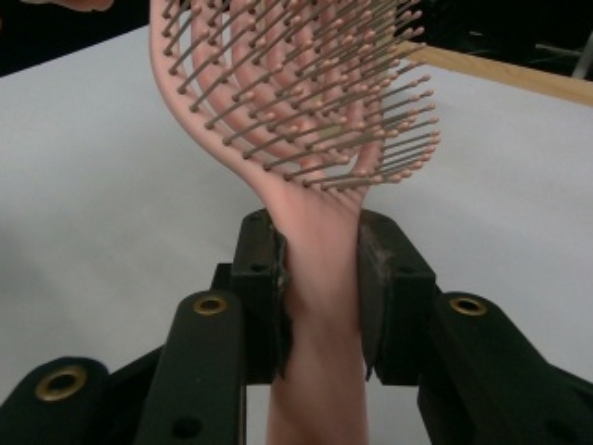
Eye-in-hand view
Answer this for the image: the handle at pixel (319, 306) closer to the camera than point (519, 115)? yes
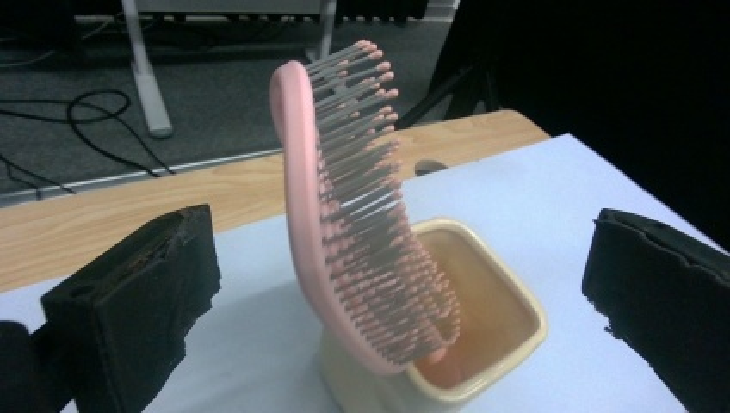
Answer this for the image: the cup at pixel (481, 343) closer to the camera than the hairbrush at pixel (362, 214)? no
